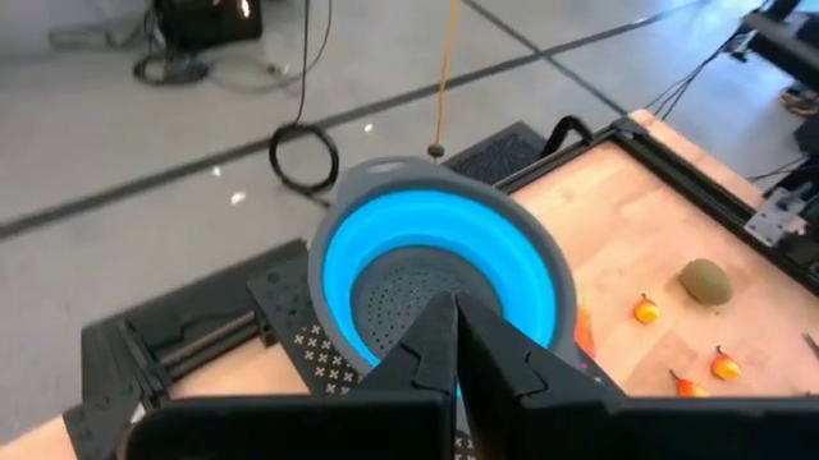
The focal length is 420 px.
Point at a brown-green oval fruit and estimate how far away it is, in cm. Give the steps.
Pixel: (704, 279)
Endpoints: (693, 297), (721, 269)
Size in pixels = sqrt((721 - 693)^2 + (297 - 269)^2) = 40 px
True size: about 5.6 cm
Depth = focal length * true size / size in pixels = 420 * 5.6 / 40 = 58.8 cm
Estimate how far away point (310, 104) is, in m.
2.076
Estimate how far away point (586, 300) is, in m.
0.580
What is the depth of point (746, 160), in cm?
248.2
